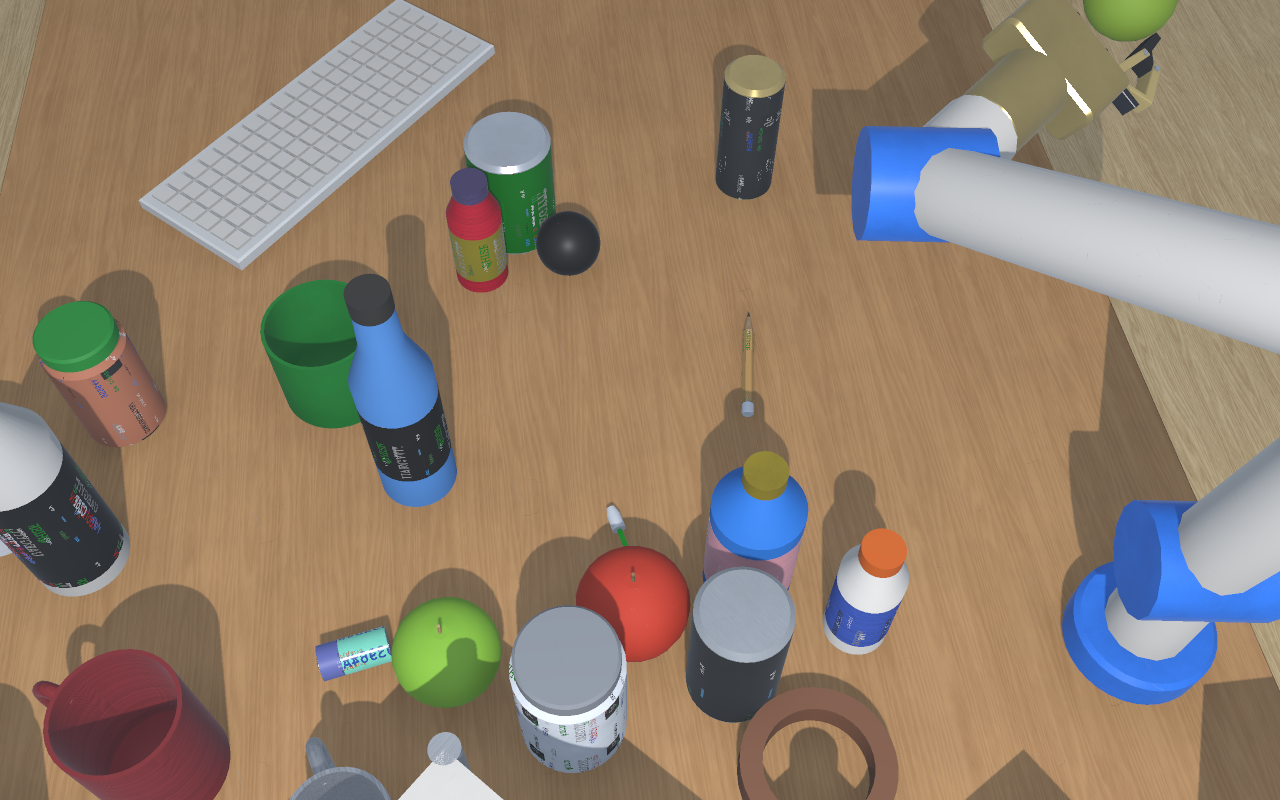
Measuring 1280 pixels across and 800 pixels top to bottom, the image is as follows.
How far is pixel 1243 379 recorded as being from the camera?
176.2 cm

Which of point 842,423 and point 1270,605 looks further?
point 842,423

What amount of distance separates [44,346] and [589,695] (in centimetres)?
48.5

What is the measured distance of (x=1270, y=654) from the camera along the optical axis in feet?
5.00

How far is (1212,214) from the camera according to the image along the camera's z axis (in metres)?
0.61

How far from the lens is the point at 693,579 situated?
35.80 inches

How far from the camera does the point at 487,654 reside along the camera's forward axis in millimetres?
818

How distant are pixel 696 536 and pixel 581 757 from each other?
0.675 feet

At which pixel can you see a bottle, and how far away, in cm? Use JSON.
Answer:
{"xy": [867, 592], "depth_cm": 80.1}

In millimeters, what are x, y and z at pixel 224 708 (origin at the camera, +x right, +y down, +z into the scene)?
(-295, 219, 851)

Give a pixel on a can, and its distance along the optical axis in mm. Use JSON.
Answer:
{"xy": [749, 126], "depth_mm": 1045}

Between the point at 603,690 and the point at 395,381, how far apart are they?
25.3 cm

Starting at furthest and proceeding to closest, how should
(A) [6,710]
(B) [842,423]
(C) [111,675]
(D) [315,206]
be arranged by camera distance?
(D) [315,206], (B) [842,423], (A) [6,710], (C) [111,675]

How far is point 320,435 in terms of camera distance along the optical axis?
978mm

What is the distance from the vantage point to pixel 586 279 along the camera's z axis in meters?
1.07

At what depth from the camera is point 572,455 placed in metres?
0.97

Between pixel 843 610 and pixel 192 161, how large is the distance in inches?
29.04

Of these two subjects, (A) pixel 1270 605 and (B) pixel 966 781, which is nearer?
(A) pixel 1270 605

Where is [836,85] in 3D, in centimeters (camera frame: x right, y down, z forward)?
(20.0, -31.9, 121.6)
